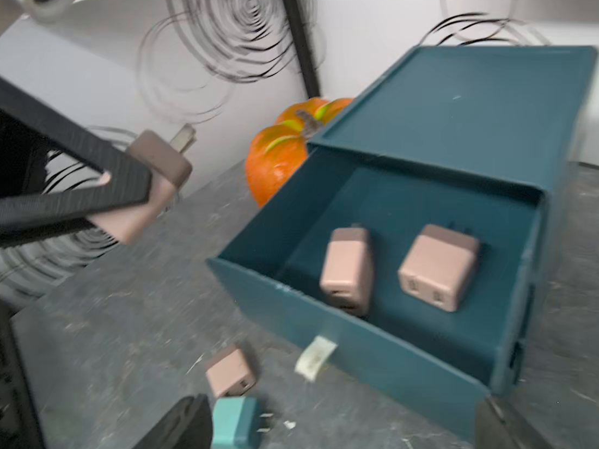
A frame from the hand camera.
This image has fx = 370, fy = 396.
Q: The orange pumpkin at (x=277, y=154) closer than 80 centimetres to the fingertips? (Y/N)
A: Y.
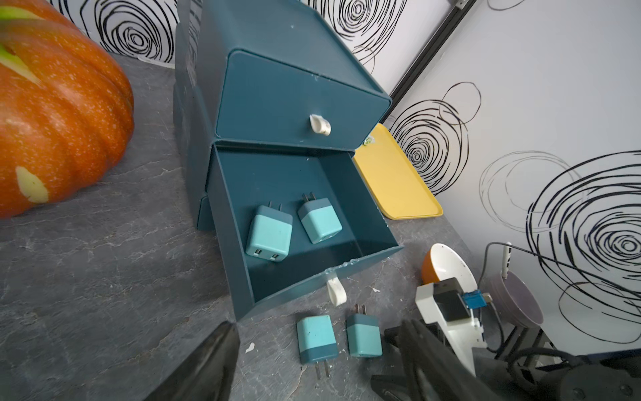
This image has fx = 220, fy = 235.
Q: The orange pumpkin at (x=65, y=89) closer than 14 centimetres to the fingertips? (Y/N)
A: N.
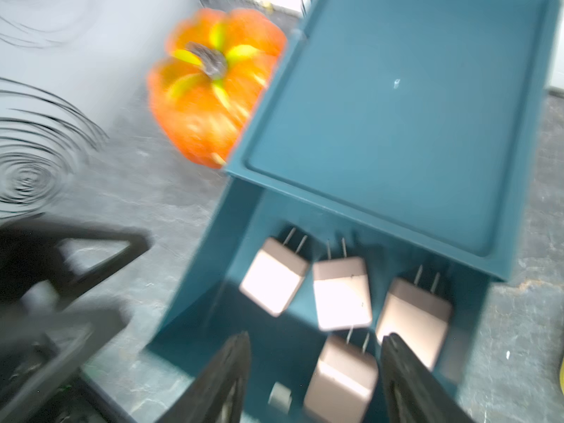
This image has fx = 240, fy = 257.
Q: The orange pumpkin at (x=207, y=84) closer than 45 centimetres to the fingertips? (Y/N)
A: Y.
